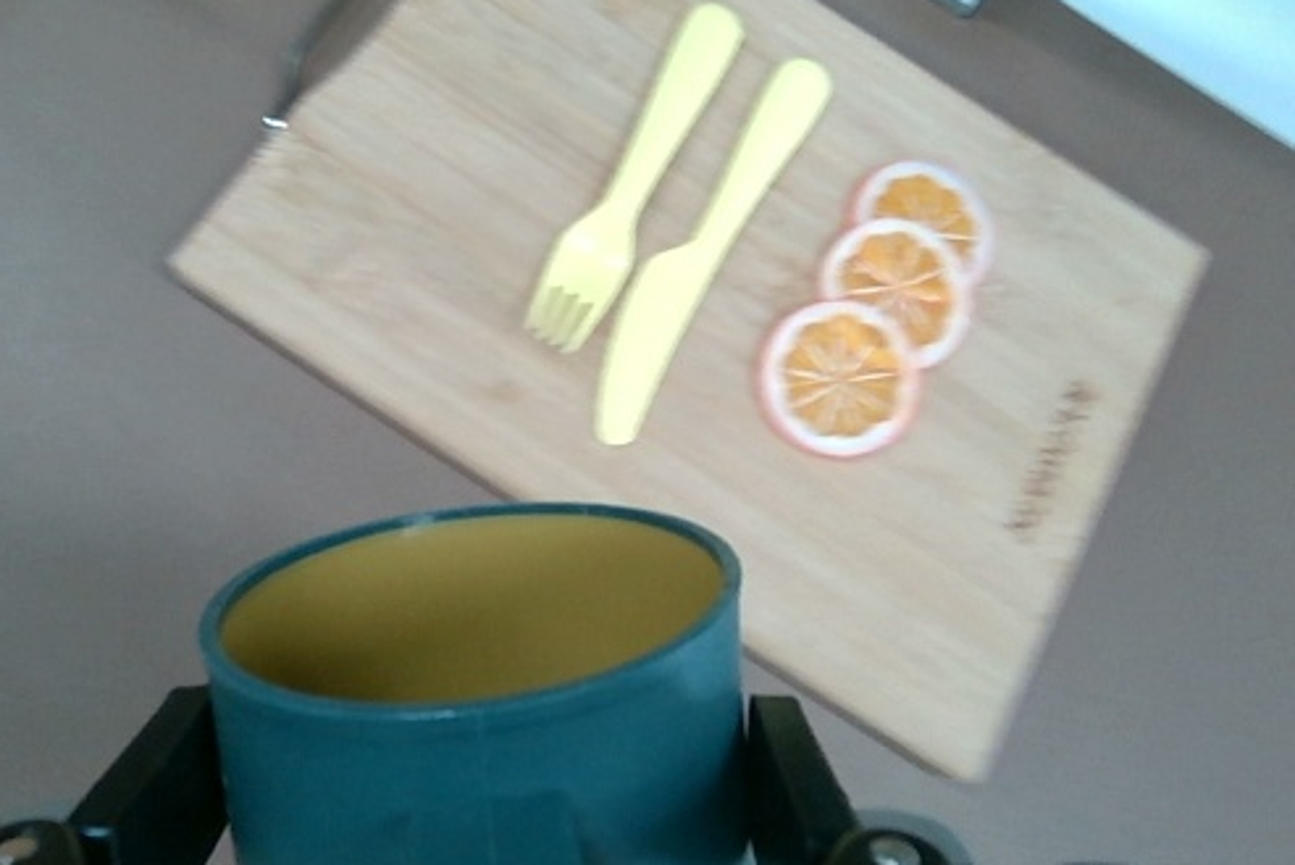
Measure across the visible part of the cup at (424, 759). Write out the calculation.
Physical size ≈ 6.7 cm
Opposite edges: (223, 769), (739, 744)
Size in the image = sqrt((739 - 223)^2 + (769 - 744)^2) = 517 px
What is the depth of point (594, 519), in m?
0.17
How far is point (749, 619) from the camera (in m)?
0.35
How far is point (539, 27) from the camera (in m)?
0.39
